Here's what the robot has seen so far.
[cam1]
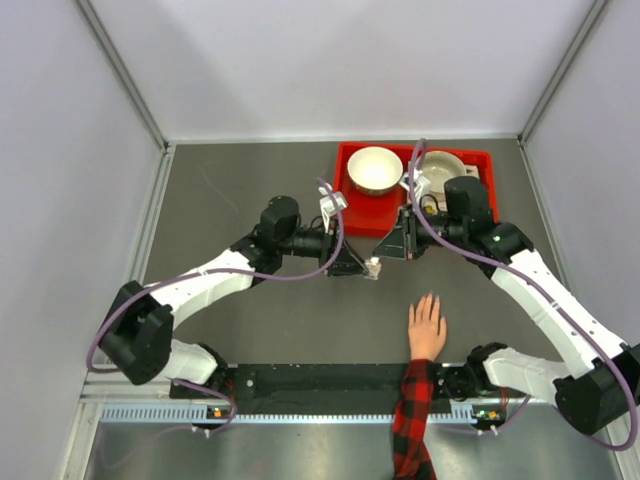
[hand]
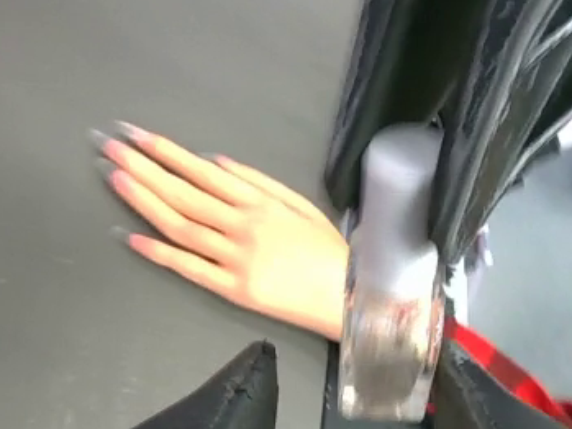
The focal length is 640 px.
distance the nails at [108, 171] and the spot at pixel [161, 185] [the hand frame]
around 1.2 inches
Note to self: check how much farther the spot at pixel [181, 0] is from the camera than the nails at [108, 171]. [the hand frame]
around 3.5 inches
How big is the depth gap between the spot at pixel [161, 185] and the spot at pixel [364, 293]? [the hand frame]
around 9.7 inches
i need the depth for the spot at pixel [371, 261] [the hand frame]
around 4.8 inches
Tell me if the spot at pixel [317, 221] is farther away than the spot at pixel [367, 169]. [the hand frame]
yes
